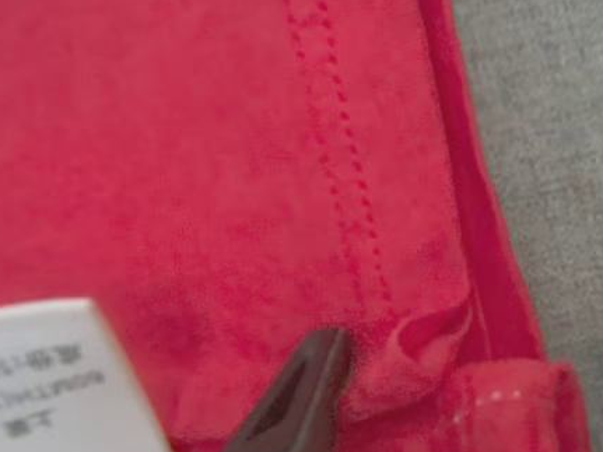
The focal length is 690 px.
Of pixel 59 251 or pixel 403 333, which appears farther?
pixel 59 251

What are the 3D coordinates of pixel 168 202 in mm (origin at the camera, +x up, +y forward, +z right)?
(3, 110, -18)

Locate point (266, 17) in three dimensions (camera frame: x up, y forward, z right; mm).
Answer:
(30, 110, -4)

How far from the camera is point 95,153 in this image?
115 mm

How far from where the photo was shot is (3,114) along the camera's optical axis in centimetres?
12.1

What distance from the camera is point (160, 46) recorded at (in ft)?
0.38

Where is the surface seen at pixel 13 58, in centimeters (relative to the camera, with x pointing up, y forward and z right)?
(2.4, 12.1, -4.1)

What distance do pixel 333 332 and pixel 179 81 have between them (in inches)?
1.71

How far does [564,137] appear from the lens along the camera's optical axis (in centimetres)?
9.4

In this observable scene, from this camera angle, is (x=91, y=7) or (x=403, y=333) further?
(x=91, y=7)

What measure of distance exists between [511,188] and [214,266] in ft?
0.14

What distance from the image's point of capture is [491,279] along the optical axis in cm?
9.4

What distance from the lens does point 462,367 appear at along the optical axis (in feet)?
0.30

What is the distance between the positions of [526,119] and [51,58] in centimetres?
7.1

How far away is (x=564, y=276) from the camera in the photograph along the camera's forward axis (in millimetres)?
90

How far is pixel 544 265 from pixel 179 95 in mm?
59

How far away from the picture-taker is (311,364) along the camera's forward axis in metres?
0.10

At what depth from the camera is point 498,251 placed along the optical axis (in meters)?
0.09
